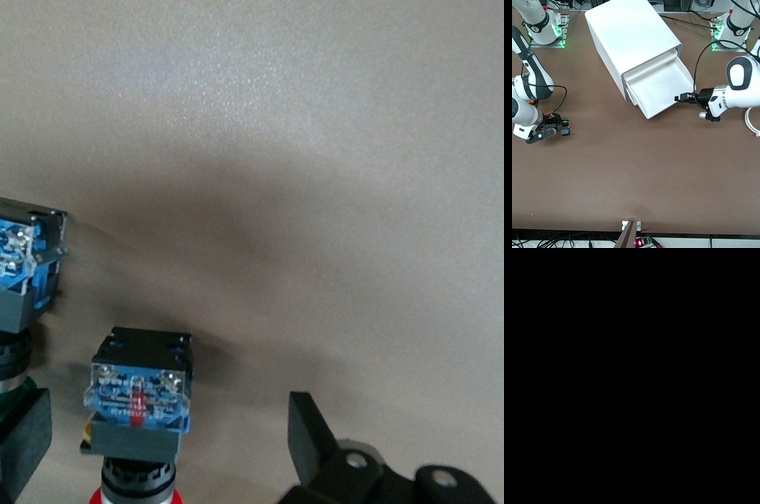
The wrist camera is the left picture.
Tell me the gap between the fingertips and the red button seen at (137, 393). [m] approx. 0.030 meters
